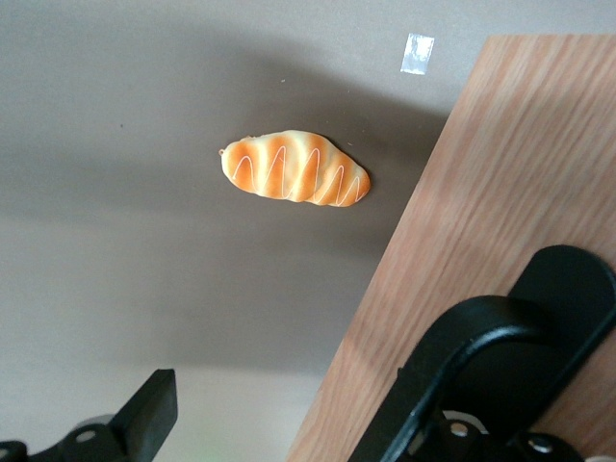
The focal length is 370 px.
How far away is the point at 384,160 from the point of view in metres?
0.361

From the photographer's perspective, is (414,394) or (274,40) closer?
(414,394)

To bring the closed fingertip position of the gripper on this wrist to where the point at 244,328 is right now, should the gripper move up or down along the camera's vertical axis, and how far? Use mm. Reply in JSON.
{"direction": "down", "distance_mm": 52}

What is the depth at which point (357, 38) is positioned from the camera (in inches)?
12.02

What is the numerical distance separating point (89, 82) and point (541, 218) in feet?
1.029

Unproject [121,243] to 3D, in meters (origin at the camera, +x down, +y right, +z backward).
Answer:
(0.006, -0.176, -0.346)

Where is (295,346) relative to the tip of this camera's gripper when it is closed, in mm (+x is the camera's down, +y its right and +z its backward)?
(81, -7, -287)

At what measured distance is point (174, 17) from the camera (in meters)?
0.274

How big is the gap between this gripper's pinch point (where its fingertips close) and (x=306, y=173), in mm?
181

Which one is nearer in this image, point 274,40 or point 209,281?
point 274,40

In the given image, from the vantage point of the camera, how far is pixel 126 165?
0.315 meters

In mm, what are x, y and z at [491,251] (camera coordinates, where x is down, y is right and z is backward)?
(5, 64, -132)

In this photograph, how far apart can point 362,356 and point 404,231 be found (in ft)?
0.231

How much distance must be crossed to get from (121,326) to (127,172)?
17.0 cm

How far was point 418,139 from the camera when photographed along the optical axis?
358mm

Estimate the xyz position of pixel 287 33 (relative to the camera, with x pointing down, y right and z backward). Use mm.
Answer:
(-161, -19, -294)

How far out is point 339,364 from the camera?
0.217 metres

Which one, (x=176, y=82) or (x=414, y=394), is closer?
(x=414, y=394)

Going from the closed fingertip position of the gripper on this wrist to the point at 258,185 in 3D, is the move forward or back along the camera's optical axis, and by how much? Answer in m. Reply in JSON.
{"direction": "forward", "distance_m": 0.148}

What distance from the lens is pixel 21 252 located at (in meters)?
0.332

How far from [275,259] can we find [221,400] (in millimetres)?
215

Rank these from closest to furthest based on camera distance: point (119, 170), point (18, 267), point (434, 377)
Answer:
point (434, 377) → point (119, 170) → point (18, 267)

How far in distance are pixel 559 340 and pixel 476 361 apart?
0.97 inches

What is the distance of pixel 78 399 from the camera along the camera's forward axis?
423 mm

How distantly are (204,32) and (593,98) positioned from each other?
0.265m

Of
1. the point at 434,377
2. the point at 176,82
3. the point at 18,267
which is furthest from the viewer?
the point at 18,267

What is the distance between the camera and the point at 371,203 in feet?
1.246
